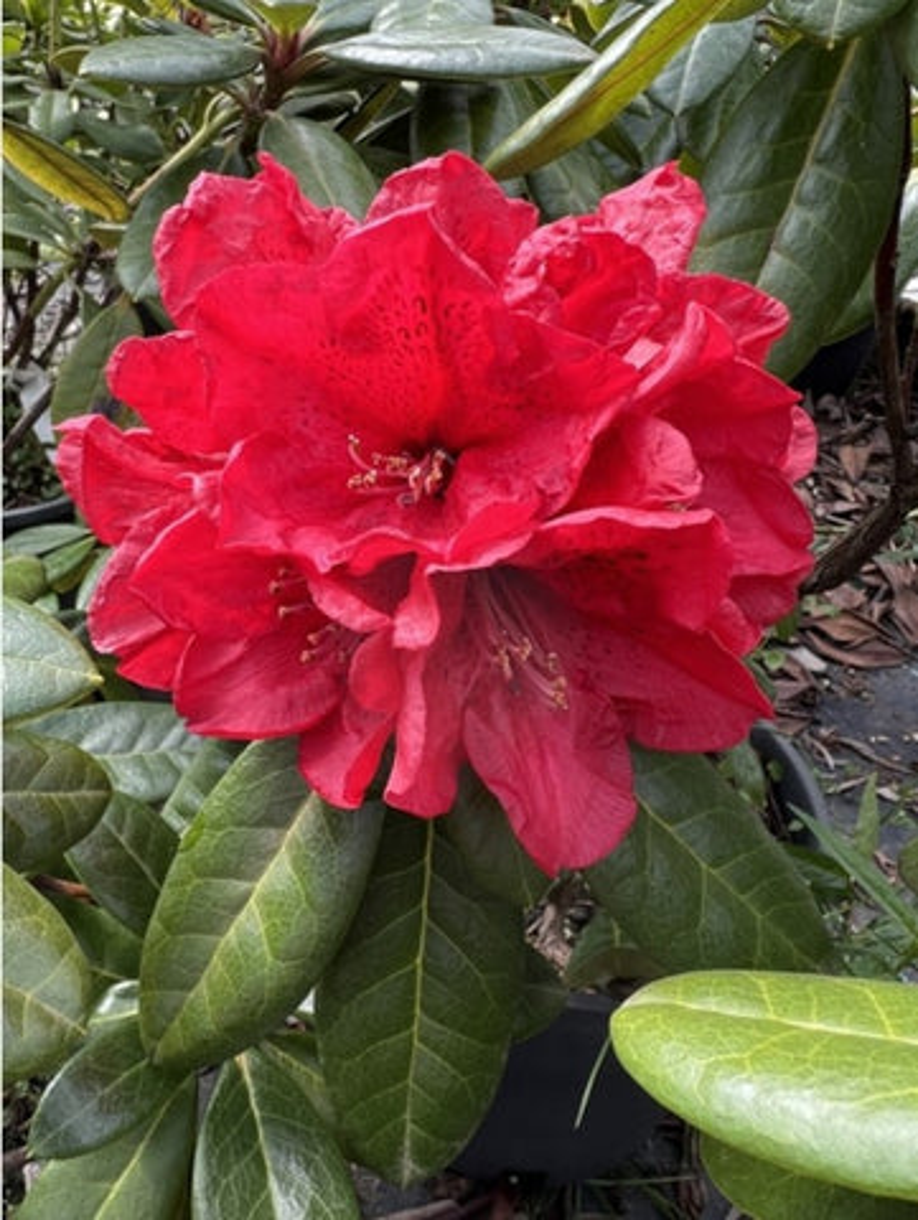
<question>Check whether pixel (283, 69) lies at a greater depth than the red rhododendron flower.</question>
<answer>yep</answer>
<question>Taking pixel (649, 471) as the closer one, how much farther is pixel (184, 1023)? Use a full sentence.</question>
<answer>From the viewpoint, pixel (184, 1023) is farther than pixel (649, 471) by approximately 77 mm.</answer>
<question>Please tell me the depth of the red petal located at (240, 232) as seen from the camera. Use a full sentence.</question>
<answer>The depth at the red petal located at (240, 232) is 423 mm.</answer>
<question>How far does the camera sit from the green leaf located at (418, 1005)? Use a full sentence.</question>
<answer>From the viewpoint of this photo, the green leaf located at (418, 1005) is 484 mm away.</answer>
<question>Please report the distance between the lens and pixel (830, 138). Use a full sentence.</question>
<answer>Looking through the camera, pixel (830, 138) is about 473 mm away.</answer>
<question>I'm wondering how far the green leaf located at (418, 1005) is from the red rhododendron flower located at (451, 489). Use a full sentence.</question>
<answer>The distance separating the red rhododendron flower located at (451, 489) and the green leaf located at (418, 1005) is roughly 140 mm.</answer>
